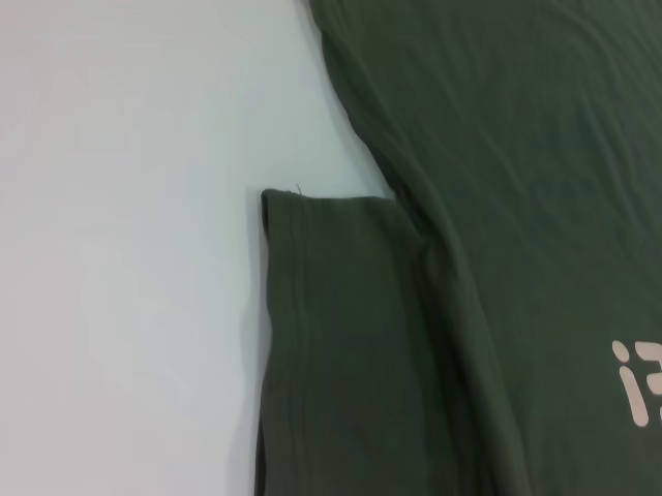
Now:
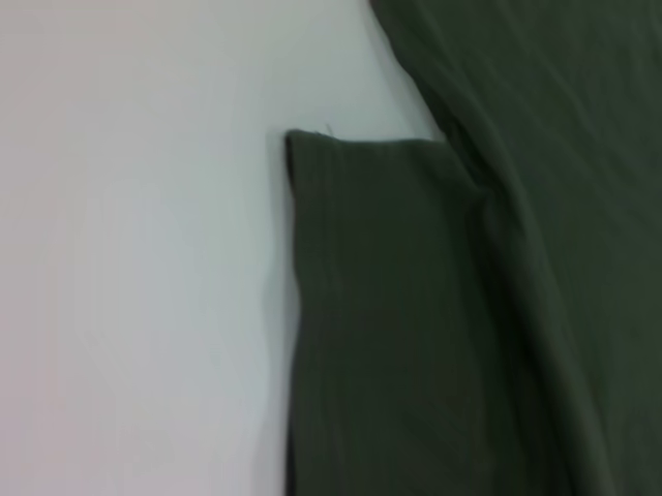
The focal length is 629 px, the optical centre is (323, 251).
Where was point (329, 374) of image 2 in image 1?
[295, 390]
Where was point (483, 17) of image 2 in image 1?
[429, 93]
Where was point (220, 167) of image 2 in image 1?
[208, 219]
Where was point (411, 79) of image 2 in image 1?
[367, 146]
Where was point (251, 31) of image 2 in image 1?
[234, 106]
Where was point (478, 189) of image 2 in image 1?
[421, 239]
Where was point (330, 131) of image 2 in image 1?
[299, 190]
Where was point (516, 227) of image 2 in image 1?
[451, 271]
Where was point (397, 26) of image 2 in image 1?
[356, 102]
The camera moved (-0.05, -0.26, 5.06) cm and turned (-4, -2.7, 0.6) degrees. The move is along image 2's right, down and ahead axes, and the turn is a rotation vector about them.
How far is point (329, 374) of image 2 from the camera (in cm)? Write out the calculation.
Same point in image 1: (295, 390)
Lens distortion: small
Corrected for the turn = (295, 390) rotated by (4, 2.7, -0.6) degrees = (326, 345)
Disparity in y = 345 - 374 = -29 px
Pixels from centre = 345 - 251 = 94 px
Depth = (focal length * move down - pixels from centre * move ahead) / disparity = (629 * (-0.26) - 94 * 5.06) / (-29) = (-163.54 - 475.64) / (-29) = -639.18 / (-29) = 22.0 cm
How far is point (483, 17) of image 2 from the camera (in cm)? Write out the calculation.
Same point in image 1: (429, 93)
Lens distortion: small
Corrected for the turn = (429, 93) rotated by (4, 2.7, -0.6) degrees = (460, 42)
Disparity in y = 42 - 17 = 25 px
Pixels from centre = 42 - 251 = -209 px
Depth = (focal length * move down - pixels from centre * move ahead) / disparity = (629 * (-0.26) - (-209) * 5.06) / 25 = (-163.54 - (-1057.54)) / 25 = 894 / 25 = 35.8 cm
